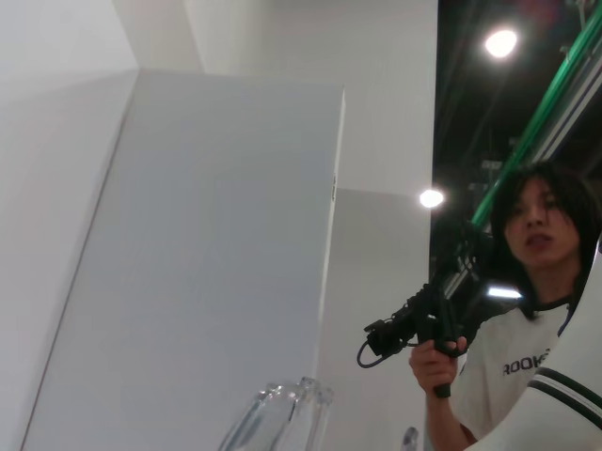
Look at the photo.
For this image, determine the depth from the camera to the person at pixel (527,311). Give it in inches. 44.7 in
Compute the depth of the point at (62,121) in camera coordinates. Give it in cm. 82.2 cm
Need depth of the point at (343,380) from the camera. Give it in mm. 1774 mm
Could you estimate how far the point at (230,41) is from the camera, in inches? 78.5 in
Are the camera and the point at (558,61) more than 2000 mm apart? yes
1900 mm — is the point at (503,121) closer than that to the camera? no
